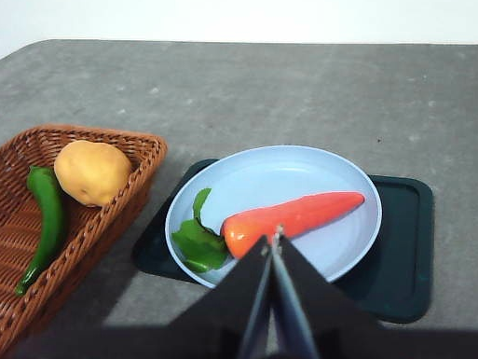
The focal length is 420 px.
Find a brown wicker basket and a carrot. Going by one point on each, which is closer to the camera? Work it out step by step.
Brown wicker basket: at (2, 213), depth ≈ 45.1 cm
Carrot: at (300, 214), depth ≈ 37.0 cm
Compare the depths: 37.0 < 45.1
Closer to the camera: carrot
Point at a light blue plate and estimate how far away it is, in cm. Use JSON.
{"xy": [274, 174], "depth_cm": 45.3}
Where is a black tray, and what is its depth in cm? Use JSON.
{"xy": [389, 283], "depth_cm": 33.8}
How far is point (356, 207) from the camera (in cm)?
39.8
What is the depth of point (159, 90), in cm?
67.3
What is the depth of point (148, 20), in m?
0.831
